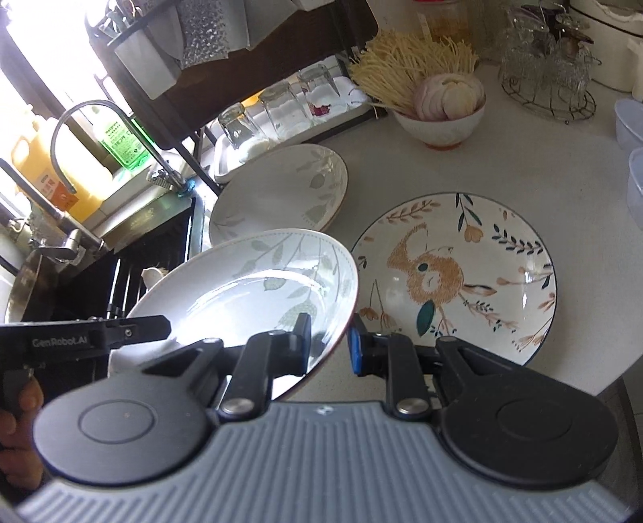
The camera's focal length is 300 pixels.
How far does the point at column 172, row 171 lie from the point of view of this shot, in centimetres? The distance from the camera to the point at column 172, row 171 is 47.4 centimetres.
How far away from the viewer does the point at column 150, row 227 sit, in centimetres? Looking through the camera, the point at column 150, row 227 is about 49.7 centimetres away.
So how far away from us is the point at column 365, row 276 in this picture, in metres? From where the picture was taken, the point at column 365, row 276 is about 0.268 metres away.
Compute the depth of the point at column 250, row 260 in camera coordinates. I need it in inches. Looking through the camera, the point at column 250, row 260 is about 8.0 inches away.
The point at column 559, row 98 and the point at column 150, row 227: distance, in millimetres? Between the point at column 559, row 98 and the point at column 150, row 227, the distance is 725 millimetres.
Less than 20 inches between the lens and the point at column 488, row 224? Yes.
